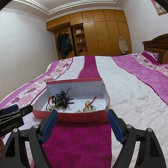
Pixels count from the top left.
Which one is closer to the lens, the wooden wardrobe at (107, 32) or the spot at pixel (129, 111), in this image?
It looks like the spot at pixel (129, 111) is nearer.
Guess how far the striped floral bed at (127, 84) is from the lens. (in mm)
The depth is 409 mm.
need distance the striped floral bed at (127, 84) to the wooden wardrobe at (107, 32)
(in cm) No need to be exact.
Estimated: 252 cm.
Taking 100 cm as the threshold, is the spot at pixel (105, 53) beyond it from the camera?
Yes.
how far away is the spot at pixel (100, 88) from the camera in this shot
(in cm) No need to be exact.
That's 34 cm.
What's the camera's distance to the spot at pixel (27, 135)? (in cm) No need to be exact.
About 5 cm from the camera.
